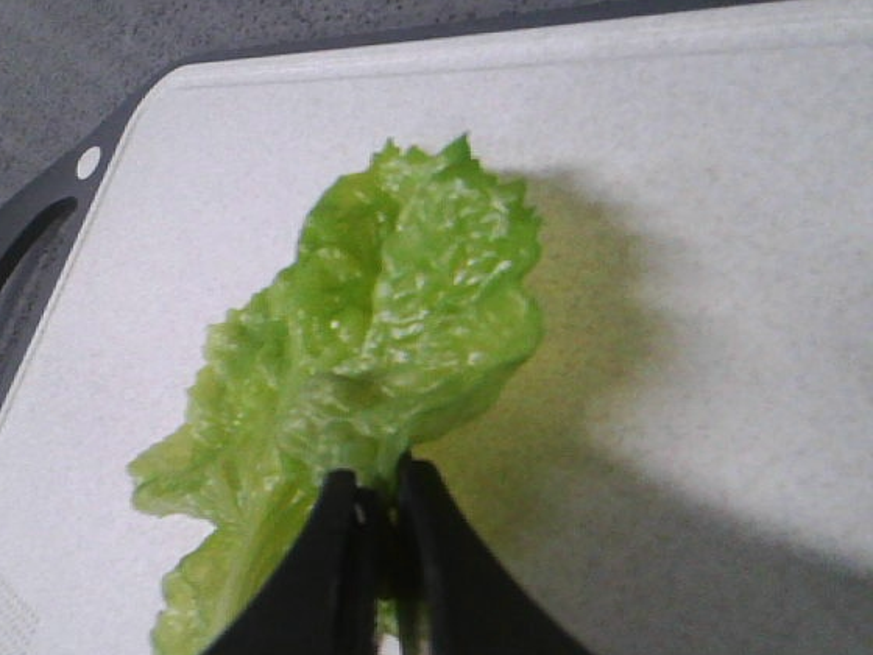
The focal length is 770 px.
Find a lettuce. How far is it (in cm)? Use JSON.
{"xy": [399, 320], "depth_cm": 13.5}
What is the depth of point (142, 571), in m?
0.208
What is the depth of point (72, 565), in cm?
22.9
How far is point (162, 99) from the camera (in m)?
0.294
